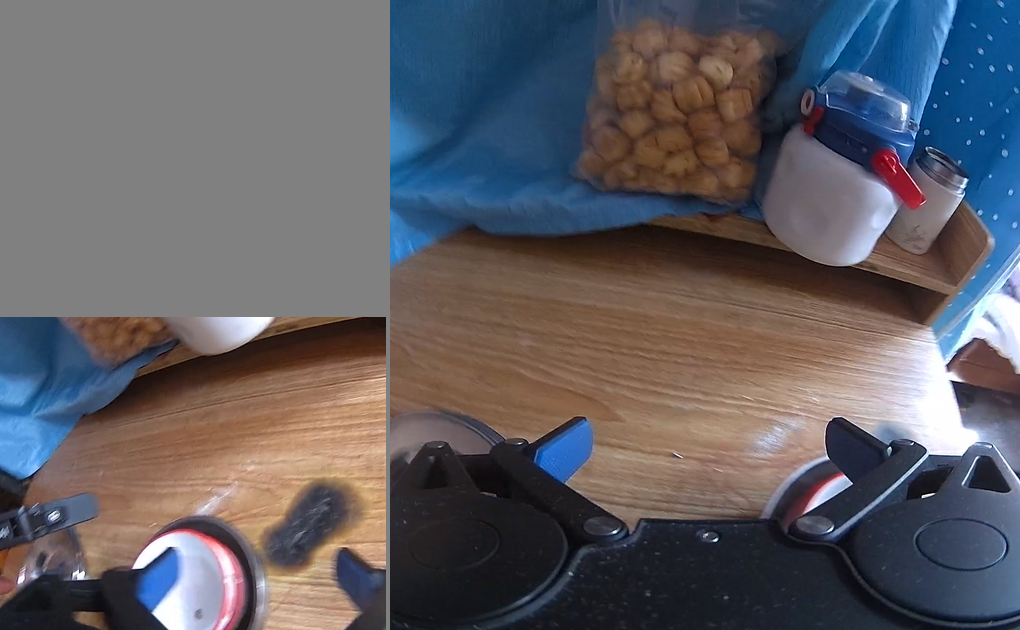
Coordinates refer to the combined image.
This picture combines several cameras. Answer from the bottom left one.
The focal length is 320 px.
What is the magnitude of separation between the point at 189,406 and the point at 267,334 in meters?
0.150

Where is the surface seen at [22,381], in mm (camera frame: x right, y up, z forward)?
(-339, 174, 545)

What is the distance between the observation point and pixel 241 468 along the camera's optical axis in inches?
12.16

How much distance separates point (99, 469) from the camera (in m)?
0.474

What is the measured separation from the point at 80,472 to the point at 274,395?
1.103 feet

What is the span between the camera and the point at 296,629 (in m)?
0.207

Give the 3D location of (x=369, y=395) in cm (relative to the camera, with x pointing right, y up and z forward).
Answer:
(15.9, 7.4, 25.5)

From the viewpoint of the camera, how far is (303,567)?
226 millimetres

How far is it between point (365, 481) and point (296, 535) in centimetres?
7.1

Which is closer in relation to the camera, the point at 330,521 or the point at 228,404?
the point at 330,521

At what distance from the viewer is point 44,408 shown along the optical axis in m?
0.584

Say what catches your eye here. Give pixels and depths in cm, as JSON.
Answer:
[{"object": "steel dish", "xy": [255, 567], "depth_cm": 19.7}, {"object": "wooden table", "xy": [296, 417], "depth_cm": 29.5}]

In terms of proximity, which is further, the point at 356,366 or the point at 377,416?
the point at 356,366

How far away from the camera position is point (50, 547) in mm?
432

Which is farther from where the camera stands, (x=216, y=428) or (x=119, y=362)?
(x=119, y=362)

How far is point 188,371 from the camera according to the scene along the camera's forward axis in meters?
0.450

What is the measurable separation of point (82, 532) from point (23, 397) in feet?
1.055

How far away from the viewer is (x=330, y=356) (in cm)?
30.3
